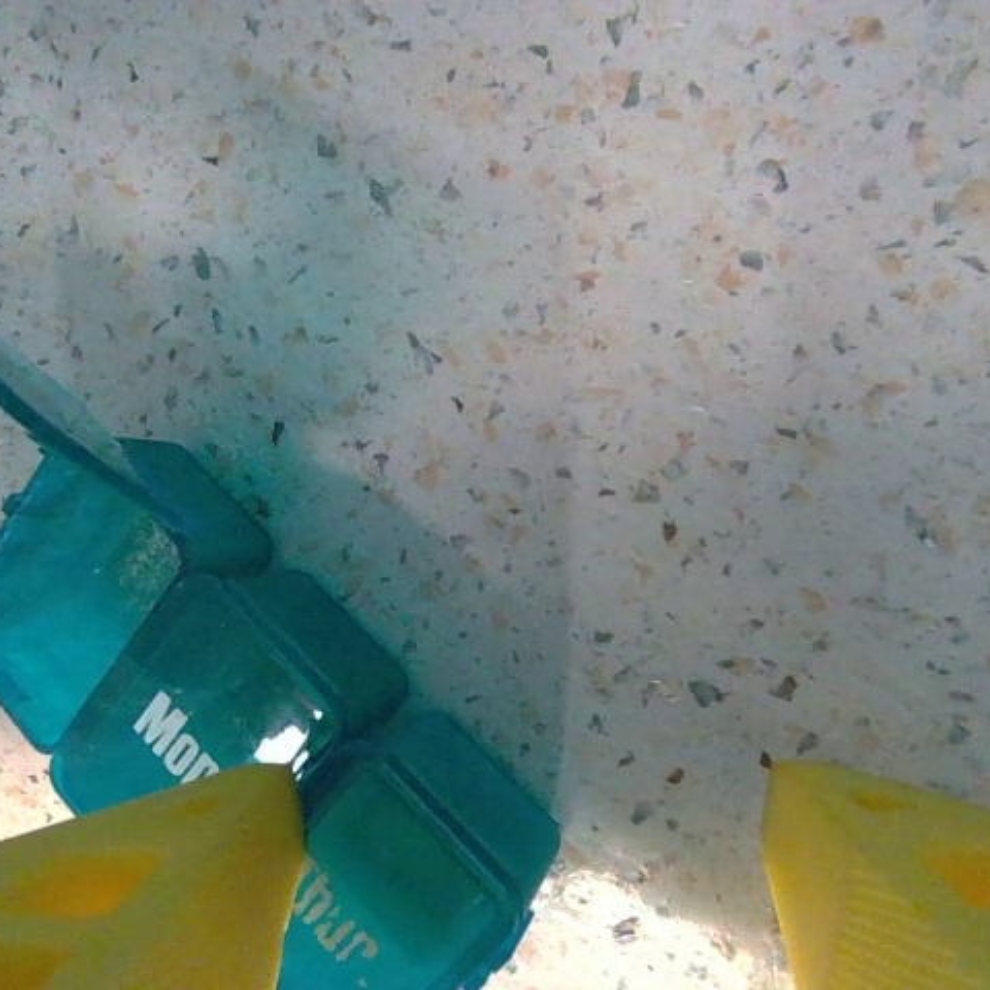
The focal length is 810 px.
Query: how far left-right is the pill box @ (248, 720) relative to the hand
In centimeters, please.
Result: Left by 3.4 cm
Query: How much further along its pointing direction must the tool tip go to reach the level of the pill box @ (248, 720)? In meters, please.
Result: 0.008 m
